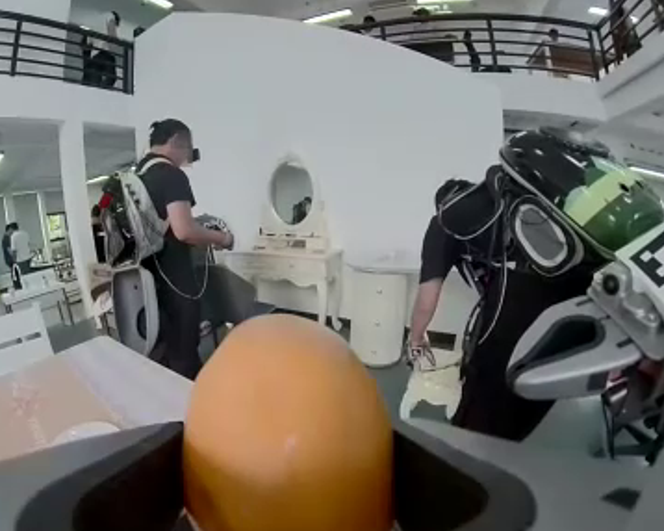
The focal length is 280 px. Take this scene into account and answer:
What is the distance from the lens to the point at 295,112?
2.374 metres

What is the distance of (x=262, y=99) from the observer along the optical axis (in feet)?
7.962

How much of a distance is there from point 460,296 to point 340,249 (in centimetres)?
109.2

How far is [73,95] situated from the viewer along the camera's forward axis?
83.54 inches

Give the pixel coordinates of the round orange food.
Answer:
[290, 453]

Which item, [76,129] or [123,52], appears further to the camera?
[123,52]

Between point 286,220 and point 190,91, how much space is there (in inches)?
74.63

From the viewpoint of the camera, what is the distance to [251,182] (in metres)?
2.629

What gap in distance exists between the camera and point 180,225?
109.6 centimetres

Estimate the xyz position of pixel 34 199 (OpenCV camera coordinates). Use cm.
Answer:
(-661.2, -168.9, 420.1)

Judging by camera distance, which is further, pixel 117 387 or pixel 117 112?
pixel 117 112

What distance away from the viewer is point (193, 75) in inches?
101.23

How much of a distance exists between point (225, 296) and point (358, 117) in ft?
5.870

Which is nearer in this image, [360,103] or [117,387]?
[117,387]

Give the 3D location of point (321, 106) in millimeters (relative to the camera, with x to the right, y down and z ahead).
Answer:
(-59, -1387, 2300)

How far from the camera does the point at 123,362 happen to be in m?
0.602

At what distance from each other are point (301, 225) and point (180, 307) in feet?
4.973

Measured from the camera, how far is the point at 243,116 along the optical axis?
2.515 metres
